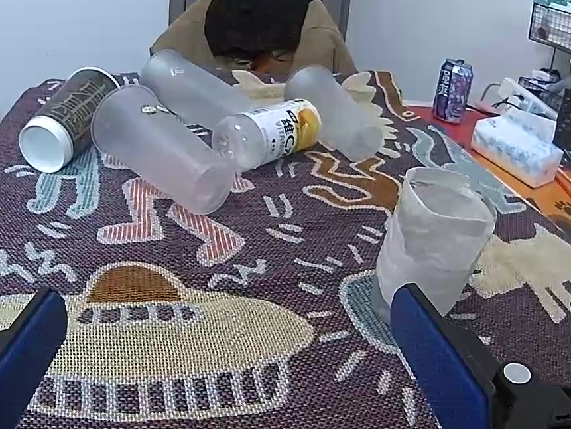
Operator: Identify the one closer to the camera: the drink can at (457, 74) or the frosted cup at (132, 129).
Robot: The frosted cup
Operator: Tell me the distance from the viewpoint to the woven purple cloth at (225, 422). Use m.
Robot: About 0.202 meters
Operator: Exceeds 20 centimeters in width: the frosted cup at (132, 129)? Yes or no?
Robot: No
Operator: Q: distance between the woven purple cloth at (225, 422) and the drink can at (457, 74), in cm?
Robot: About 69.3 centimeters
